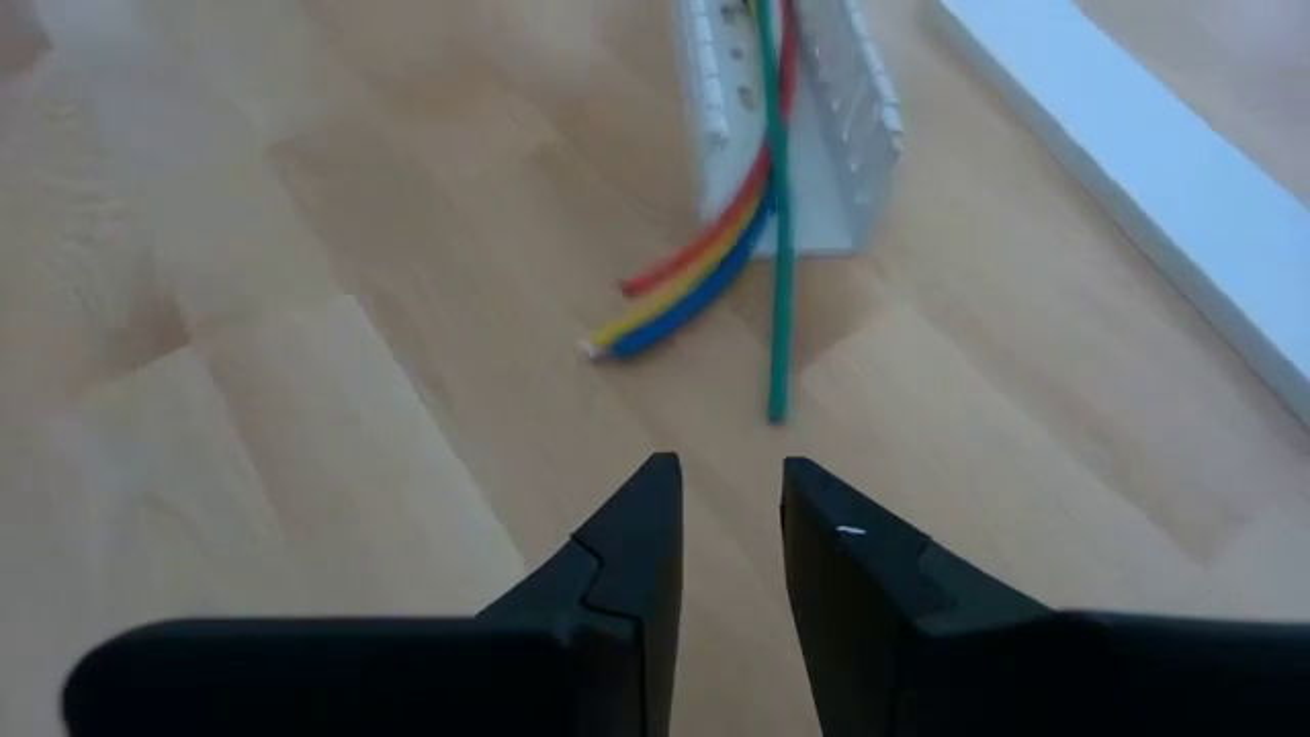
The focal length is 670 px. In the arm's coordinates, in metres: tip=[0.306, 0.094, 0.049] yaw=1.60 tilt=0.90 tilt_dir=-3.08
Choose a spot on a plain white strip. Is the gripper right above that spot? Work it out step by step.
Plain white strip: pixel (1212, 218)
Spot straight below the gripper: (712, 575)
Error right in the picture ≈ 0.168 m
Error up in the picture ≈ 0.114 m
Picture right, in the arm's axes = (cos(yaw), sin(yaw)) = (cos(1.60), sin(1.60)) = (-0.029, 1.000)
Picture up, in the arm's axes = (-sin(yaw), cos(yaw)) = (-1.000, -0.029)
Move = error right · picture right + error up · picture up = 0.168 · (-0.029, 1.000) + 0.114 · (-1.000, -0.029) = (-0.119, 0.165) m
Goal = tip + move = (0.306, 0.094) + (-0.119, 0.165) = (0.187, 0.259) m
Length of the move = √((-0.119)² + 0.165²) = 0.203 m
Lined up (within 0.02 m)? 0.203 ≥ 0.02, so no
